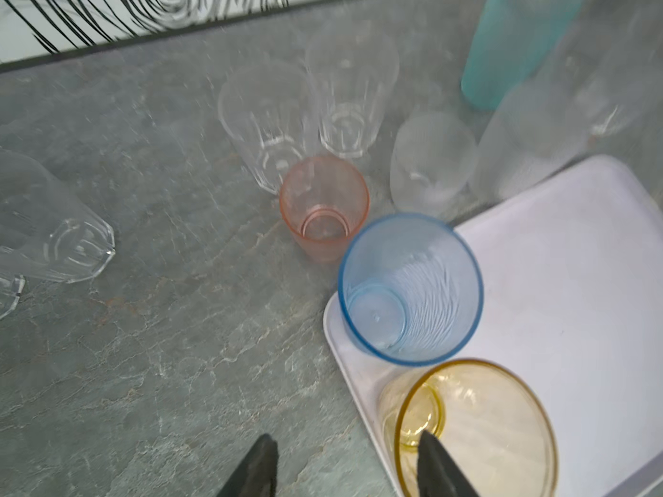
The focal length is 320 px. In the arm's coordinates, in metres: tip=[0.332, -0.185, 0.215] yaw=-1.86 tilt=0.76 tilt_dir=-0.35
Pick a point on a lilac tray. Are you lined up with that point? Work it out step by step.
Lilac tray: at (613, 292)
Spot straight below the gripper: (332, 395)
Gap right in the picture ≈ 0.293 m
Gap up in the picture ≈ 0.092 m
Picture right, in the arm's axes = (cos(yaw), sin(yaw)) = (cos(-1.86), sin(-1.86)) = (-0.285, -0.958)
Picture up, in the arm's axes = (-sin(yaw), cos(yaw)) = (0.958, -0.285)
Move = gap right × picture right + gap up × picture up = 0.293 × (-0.285, -0.958) + 0.092 × (0.958, -0.285) = (0.005, -0.307) m
Goal = tip + move = (0.332, -0.185) + (0.005, -0.307) = (0.337, -0.492) m
Distance to move = √(0.005² + (-0.307)²) = 0.307 m
Lined up (within 0.02 m)? 0.307 ≥ 0.02, so no
